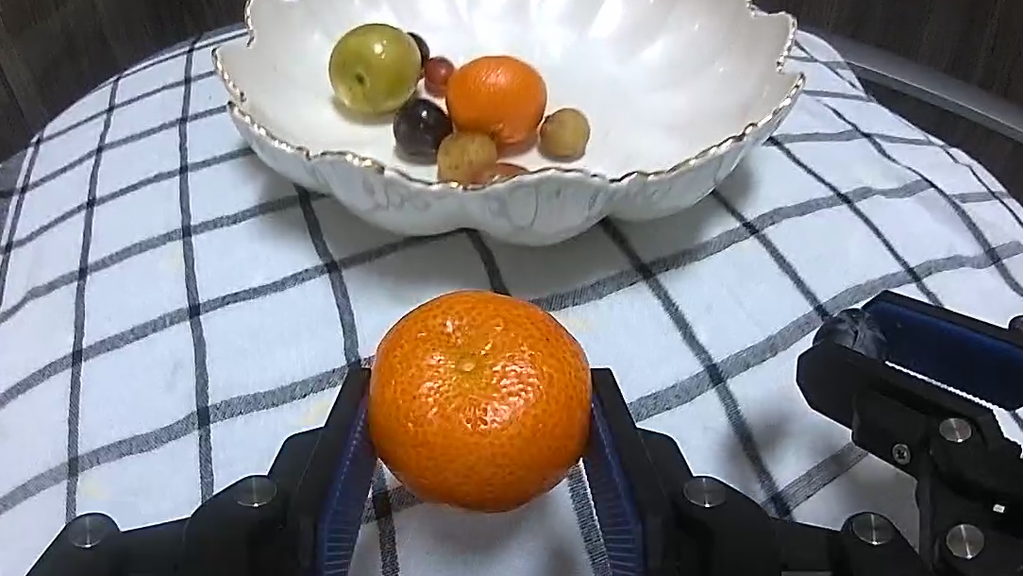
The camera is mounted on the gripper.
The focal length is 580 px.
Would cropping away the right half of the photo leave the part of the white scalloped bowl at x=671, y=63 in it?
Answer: no
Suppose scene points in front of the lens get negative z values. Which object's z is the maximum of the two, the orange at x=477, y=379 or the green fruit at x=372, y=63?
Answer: the orange
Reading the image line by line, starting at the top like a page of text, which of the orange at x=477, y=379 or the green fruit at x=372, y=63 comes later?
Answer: the orange
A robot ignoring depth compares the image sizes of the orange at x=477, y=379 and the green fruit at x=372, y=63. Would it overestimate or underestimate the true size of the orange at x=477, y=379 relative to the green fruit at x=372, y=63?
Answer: overestimate
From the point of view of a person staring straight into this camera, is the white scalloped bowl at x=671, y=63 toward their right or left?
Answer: left
